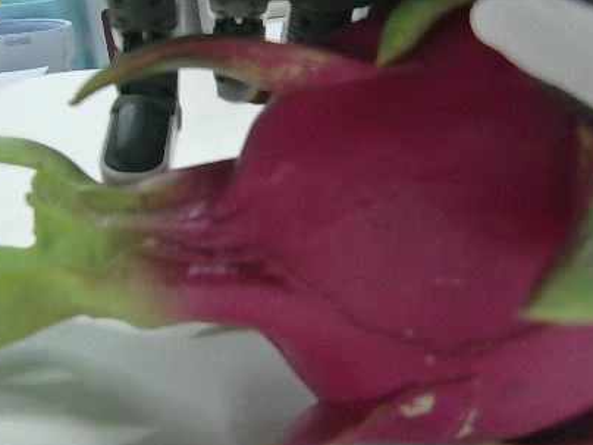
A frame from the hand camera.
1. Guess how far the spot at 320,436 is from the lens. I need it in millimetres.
134 millimetres
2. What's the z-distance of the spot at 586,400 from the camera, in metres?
0.127 metres
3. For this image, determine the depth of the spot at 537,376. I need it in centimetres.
12.0 centimetres
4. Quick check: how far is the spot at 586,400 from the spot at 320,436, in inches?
1.9 inches
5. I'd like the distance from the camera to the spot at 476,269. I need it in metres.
0.108 metres
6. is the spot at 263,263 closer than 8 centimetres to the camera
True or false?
False
